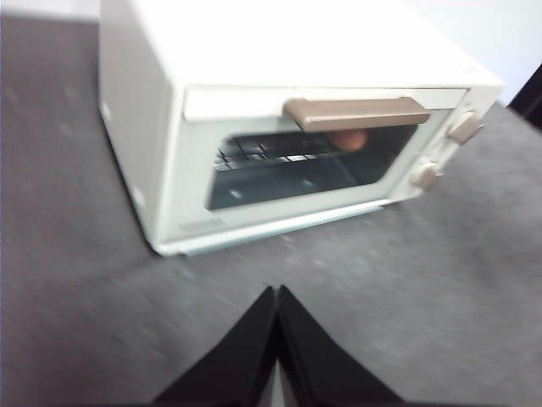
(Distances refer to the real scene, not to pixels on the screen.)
distance pixel (252, 84) to pixel (412, 154): 253 millimetres
sensor-to-pixel (326, 348) distance: 81 millimetres
pixel (400, 348) distance to camera: 392 millimetres
depth reading for pixel (360, 221): 506 millimetres
pixel (252, 84) depth from viewpoint: 249 millimetres
pixel (412, 154) depth (from camera): 436 millimetres
